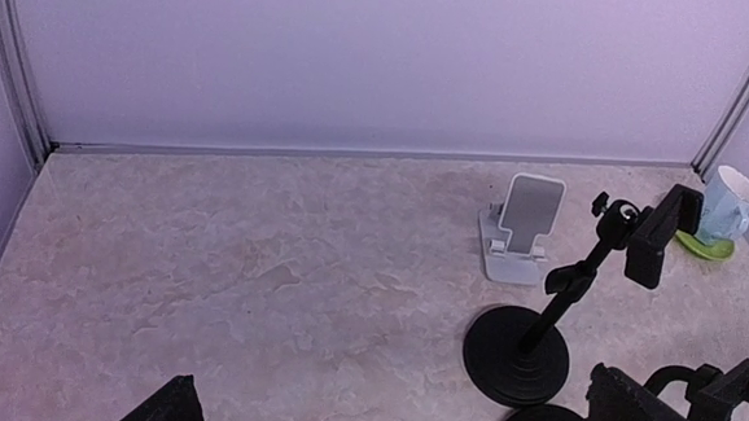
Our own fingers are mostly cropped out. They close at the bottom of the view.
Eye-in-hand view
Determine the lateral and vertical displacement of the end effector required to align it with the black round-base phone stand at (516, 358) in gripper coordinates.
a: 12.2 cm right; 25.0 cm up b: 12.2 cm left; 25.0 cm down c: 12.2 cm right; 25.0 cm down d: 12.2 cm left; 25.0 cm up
c
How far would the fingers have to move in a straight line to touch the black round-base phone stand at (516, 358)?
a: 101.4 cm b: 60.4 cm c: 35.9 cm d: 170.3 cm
c
